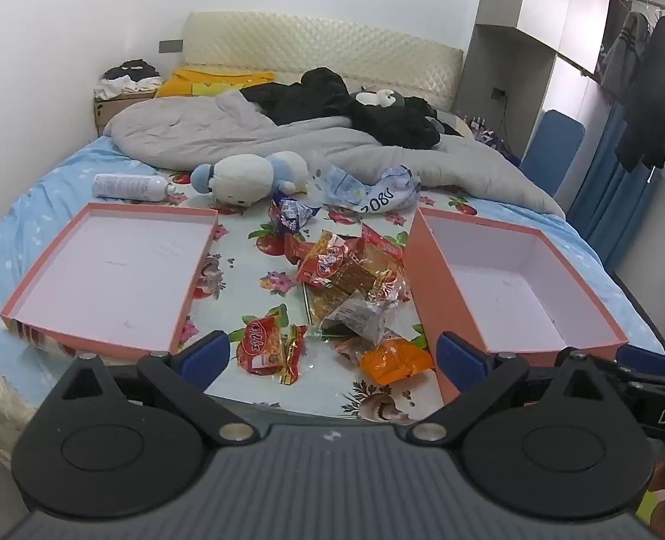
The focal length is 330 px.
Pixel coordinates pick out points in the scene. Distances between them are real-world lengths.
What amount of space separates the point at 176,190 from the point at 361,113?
0.64m

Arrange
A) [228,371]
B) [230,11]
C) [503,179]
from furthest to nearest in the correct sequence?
1. [230,11]
2. [503,179]
3. [228,371]

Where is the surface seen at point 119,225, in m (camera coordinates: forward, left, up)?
(0.556, 0.431, 0.087)

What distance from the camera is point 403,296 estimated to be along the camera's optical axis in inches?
21.52

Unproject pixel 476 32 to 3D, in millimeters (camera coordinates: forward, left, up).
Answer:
(1583, -952, 1561)

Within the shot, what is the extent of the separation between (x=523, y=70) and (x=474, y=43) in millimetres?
372

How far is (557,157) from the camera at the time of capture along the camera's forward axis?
1.50 meters

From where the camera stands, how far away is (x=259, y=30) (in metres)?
1.52

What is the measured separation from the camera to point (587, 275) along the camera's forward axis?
71.8 centimetres

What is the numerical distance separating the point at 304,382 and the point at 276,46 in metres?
1.93

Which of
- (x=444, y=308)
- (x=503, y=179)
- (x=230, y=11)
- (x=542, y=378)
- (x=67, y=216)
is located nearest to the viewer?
(x=542, y=378)

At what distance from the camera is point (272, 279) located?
0.53 m

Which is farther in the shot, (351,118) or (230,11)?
(230,11)

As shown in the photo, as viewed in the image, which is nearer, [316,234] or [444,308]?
[444,308]

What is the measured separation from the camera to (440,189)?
0.95 m

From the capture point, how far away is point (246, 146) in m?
0.77

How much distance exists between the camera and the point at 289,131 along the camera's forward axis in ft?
2.82

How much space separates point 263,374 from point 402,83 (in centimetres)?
200.5

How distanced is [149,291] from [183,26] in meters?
2.01

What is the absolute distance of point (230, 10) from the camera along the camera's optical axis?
147.6 centimetres

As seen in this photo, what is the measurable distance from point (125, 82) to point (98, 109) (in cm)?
21.9

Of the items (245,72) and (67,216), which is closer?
(67,216)

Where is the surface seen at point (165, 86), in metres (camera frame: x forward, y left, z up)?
(1.440, 0.934, 1.015)
